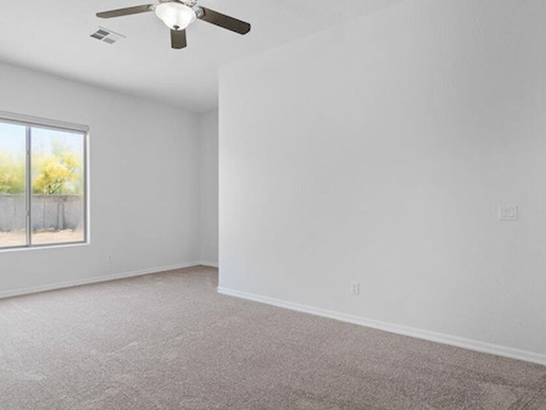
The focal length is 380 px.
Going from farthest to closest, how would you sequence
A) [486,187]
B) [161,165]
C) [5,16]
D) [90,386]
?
[161,165] > [5,16] > [486,187] > [90,386]

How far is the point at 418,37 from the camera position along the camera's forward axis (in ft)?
10.7

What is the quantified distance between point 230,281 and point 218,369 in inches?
87.9

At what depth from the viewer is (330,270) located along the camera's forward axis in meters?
3.88

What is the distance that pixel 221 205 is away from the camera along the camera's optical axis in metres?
5.03

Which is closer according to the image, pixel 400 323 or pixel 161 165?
pixel 400 323

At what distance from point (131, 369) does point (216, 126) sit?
17.0ft

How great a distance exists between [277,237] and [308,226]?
18.8 inches

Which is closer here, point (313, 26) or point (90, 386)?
point (90, 386)

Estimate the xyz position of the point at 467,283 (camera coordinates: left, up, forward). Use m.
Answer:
(-1.58, -0.64, 2.98)

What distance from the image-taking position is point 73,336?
3.39 metres

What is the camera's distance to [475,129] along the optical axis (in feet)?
9.69

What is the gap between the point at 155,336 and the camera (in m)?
3.36

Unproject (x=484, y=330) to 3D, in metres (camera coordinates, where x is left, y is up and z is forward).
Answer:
(-1.67, -0.98, 2.89)

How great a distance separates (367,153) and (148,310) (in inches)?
114

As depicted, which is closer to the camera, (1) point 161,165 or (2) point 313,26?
(2) point 313,26

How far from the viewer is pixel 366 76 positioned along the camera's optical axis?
3.59 metres

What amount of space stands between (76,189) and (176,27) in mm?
3672

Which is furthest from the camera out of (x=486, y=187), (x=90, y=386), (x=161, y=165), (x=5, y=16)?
(x=161, y=165)

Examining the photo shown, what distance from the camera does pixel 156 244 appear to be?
666 centimetres

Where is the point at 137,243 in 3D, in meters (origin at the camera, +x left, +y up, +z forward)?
(2.26, -0.64, 6.36)

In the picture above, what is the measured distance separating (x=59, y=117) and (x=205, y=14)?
3551mm

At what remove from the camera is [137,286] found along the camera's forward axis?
17.9 ft
